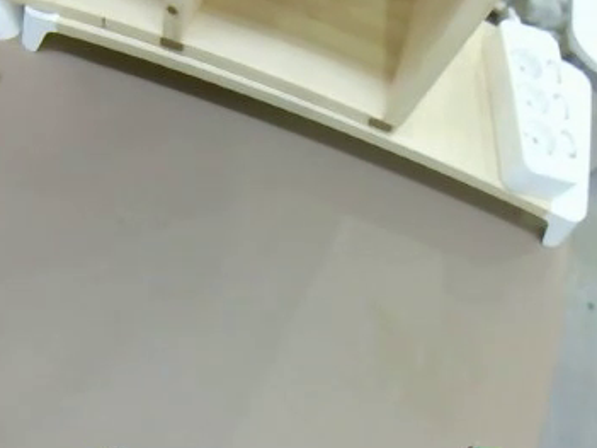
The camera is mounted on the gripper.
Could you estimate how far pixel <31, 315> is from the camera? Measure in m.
About 0.460 m from the camera.
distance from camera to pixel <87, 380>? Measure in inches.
Depth: 17.8 in.
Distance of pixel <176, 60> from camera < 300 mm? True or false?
false
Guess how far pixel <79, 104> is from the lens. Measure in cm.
About 53.8 cm from the camera.
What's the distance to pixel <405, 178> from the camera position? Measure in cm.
59.0 cm.
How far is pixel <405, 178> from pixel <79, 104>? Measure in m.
About 0.314 m apart.
